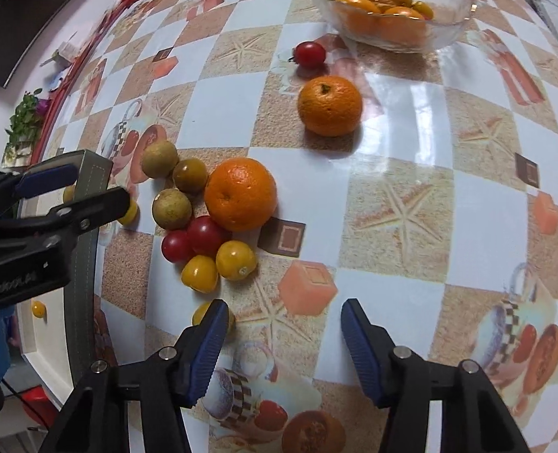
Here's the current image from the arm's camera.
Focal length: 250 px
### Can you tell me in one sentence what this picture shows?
Black robot gripper fingers reach over a checkered, patterned tabletop scattered with small round fruits in orange, red, yellow and brownish green, with a clear bowl at the top edge.

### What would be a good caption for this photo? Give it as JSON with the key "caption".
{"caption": "A robot gripper hovers over colorful round fruits on a checkered tablecloth"}

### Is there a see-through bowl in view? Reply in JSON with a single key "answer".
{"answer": "yes"}

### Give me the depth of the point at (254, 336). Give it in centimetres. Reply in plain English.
Along the camera's viewing axis, the point at (254, 336) is 13.3 centimetres out.

